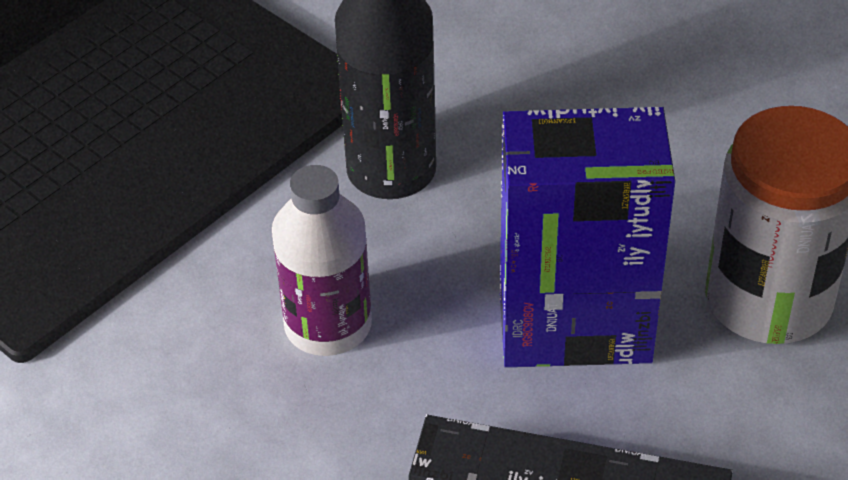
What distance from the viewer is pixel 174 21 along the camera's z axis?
136.5 cm

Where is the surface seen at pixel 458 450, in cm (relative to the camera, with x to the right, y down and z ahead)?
(2.1, 12.8, 106.4)

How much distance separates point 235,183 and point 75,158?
0.397 feet

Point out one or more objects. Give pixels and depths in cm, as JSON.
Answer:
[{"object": "jar", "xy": [780, 225], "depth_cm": 106.7}]

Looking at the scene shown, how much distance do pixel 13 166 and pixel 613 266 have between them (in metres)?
0.460

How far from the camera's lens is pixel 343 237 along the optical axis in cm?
109.0

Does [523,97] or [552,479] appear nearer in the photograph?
[552,479]

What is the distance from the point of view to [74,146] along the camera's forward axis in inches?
50.25

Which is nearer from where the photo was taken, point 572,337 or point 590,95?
point 572,337

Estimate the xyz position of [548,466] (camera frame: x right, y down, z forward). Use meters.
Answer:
(0.075, 0.137, 1.055)

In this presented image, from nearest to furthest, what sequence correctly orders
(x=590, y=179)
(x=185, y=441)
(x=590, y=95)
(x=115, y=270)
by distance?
1. (x=590, y=179)
2. (x=185, y=441)
3. (x=115, y=270)
4. (x=590, y=95)

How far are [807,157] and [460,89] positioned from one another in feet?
1.100

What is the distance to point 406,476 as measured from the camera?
109.6 centimetres

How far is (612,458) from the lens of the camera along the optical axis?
1.057 meters

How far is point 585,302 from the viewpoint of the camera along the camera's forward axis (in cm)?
110.1

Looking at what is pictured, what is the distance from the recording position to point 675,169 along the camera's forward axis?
4.154ft

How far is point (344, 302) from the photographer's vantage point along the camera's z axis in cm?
112.4

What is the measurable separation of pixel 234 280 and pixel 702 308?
32.0 cm
